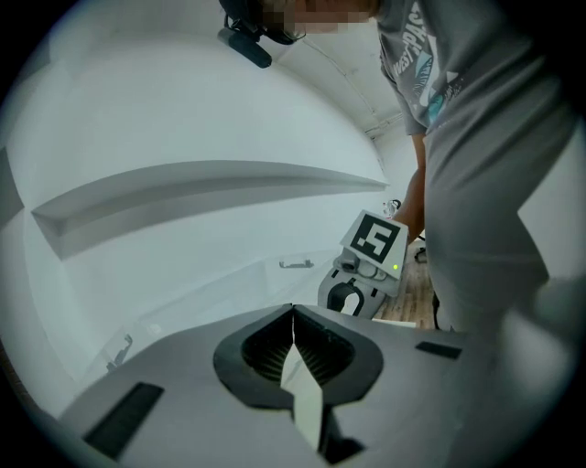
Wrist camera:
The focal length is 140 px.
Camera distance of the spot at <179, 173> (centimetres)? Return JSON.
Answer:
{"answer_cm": 40.3}
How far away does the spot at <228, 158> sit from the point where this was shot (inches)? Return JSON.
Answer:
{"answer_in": 18.5}
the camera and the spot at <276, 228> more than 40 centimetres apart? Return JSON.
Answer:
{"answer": true}
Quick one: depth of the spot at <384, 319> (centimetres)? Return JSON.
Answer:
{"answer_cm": 100.3}
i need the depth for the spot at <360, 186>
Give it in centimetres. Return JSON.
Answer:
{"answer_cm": 186.3}
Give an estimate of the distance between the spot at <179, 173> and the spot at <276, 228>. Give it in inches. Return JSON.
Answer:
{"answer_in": 20.8}
